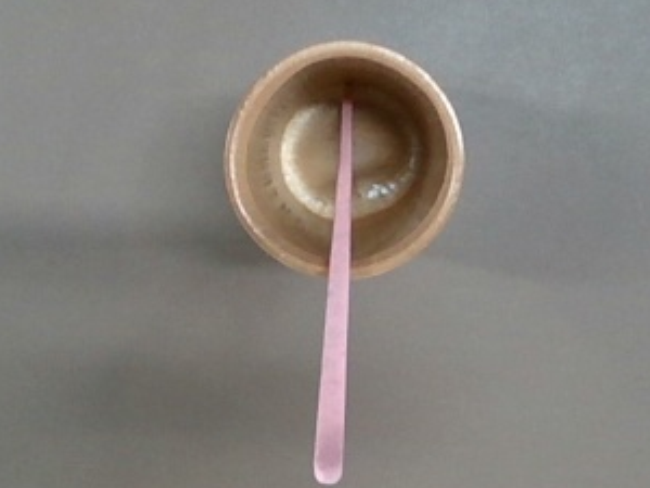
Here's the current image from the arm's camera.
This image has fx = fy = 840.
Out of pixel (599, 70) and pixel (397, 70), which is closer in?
pixel (397, 70)

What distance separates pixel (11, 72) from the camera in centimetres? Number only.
41.0

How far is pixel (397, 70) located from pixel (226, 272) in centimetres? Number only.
17.1

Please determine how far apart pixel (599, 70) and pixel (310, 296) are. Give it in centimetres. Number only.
17.8

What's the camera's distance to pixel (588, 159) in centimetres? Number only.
40.2

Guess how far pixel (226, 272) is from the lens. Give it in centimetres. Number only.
41.8

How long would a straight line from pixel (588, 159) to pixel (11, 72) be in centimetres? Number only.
28.2

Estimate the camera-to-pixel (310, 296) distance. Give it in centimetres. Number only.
41.8

